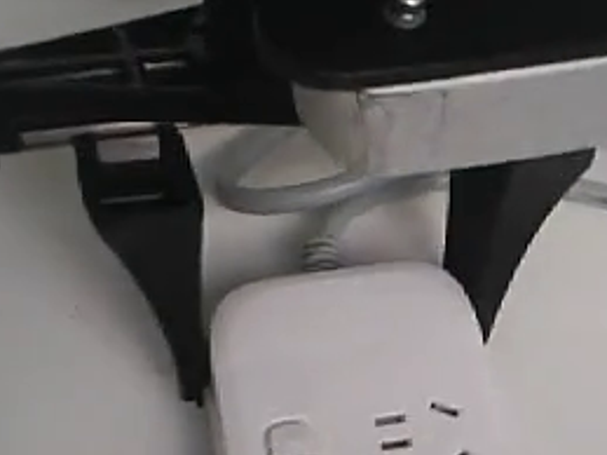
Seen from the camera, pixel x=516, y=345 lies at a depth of 338 mm.
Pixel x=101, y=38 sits 271 mm from the camera.
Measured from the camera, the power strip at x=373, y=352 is 300 mm away.
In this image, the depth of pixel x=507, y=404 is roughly 328 mm.
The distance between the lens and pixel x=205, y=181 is 355 mm.
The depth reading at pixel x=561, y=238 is 359 mm.
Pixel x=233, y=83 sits 256 mm from the camera.
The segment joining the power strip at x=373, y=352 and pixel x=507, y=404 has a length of 52 mm.
